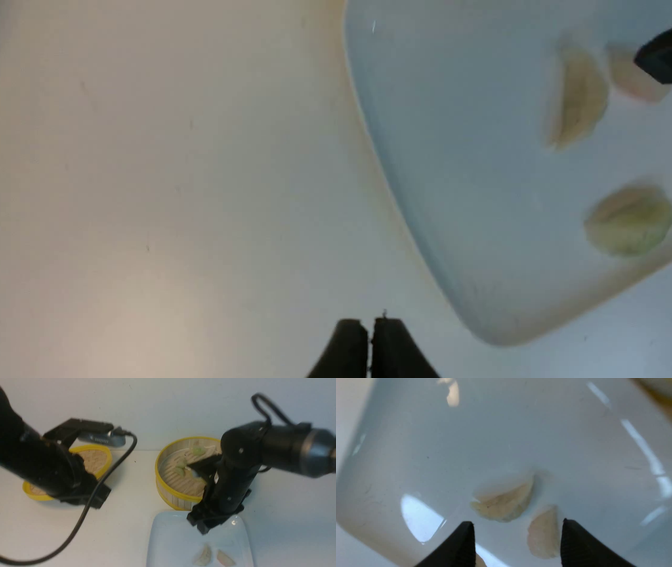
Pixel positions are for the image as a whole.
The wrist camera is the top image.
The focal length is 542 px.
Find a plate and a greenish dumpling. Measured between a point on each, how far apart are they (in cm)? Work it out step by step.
Plate: at (454, 180), depth ≈ 33.3 cm
Greenish dumpling: at (631, 220), depth ≈ 34.2 cm
Offset in the image plane ≈ 11.5 cm
Depth offset = 34.2 - 33.3 = 0.9 cm
Total distance = √(offset in the image plane² + depth offset²) = √(11.5² + 0.9²) = 11.5 cm
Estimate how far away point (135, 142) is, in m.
0.301
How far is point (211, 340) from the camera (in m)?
0.317
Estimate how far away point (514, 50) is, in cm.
33.1
